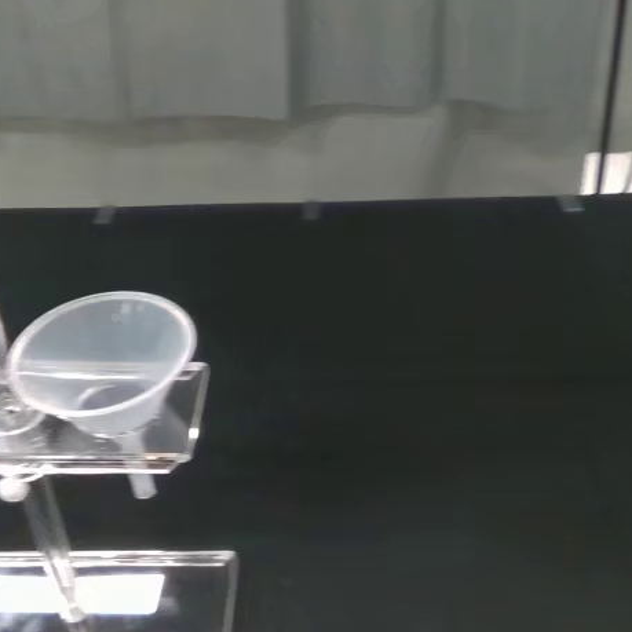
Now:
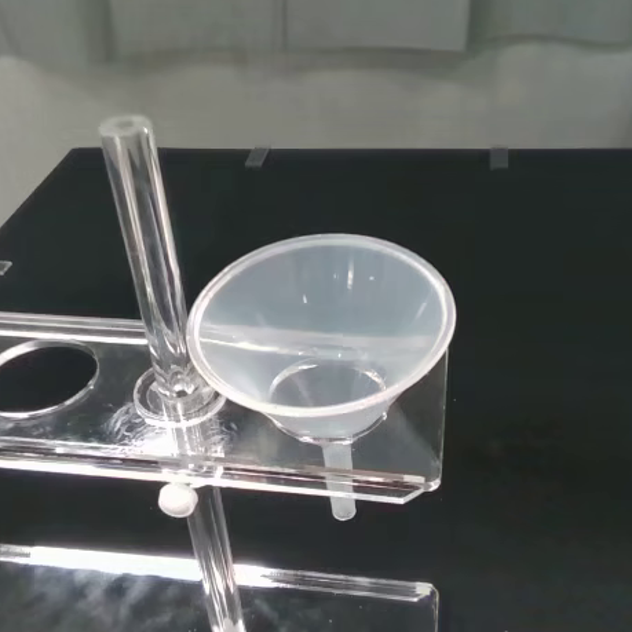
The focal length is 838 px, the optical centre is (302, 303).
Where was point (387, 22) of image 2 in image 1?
[220, 93]
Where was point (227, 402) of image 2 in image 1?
[46, 415]
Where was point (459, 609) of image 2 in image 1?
[251, 567]
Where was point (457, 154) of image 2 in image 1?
[279, 208]
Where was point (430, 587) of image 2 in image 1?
[232, 553]
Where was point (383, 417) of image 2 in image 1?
[157, 416]
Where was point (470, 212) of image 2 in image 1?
[285, 257]
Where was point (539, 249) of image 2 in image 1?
[337, 286]
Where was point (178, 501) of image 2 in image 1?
[12, 490]
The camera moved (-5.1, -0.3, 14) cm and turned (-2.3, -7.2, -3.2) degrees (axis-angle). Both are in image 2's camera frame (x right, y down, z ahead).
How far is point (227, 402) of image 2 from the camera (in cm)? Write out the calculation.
In image 1: (46, 415)
Lens distortion: small
Without the rotation = (46, 415) rotated by (2.3, 7.2, 3.2) degrees = (154, 367)
Disparity in x = 154 - 227 = -73 px
Pixels from centre = 154 - 302 = -148 px
Depth = (focal length * move right - pixels from centre * move ahead) / disparity = (838 * (-5.1) - (-148) * 14) / (-73) = (-4273.8 - (-2072)) / (-73) = -2201.8 / (-73) = 30.2 cm
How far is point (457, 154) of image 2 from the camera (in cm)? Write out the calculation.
In image 1: (279, 208)
Lens distortion: small
Without the rotation = (279, 208) rotated by (2.3, 7.2, 3.2) degrees = (391, 175)
Disparity in x = 391 - 457 = -66 px
Pixels from centre = 391 - 302 = 89 px
Depth = (focal length * move right - pixels from centre * move ahead) / disparity = (838 * (-5.1) - 89 * 14) / (-66) = (-4273.8 - 1246) / (-66) = -5519.8 / (-66) = 83.6 cm
